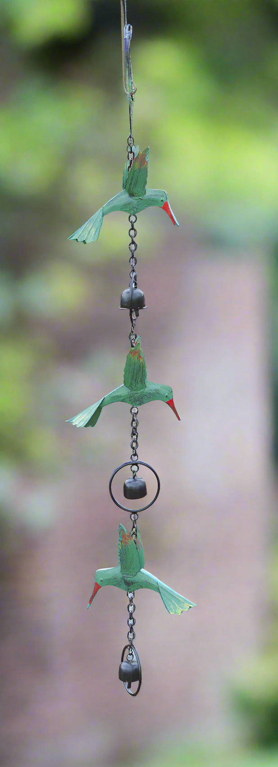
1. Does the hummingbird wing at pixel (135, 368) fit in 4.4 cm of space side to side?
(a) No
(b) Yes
b
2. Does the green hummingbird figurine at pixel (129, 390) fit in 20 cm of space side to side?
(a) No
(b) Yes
b
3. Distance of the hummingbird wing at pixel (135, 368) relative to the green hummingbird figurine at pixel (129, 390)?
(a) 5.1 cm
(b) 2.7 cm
b
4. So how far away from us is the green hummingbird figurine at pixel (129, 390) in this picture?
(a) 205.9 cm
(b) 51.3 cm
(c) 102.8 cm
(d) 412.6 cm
c
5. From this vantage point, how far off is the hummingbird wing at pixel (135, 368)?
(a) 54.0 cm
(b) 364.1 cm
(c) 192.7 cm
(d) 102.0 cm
d
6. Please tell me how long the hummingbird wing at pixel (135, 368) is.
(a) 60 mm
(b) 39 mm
a
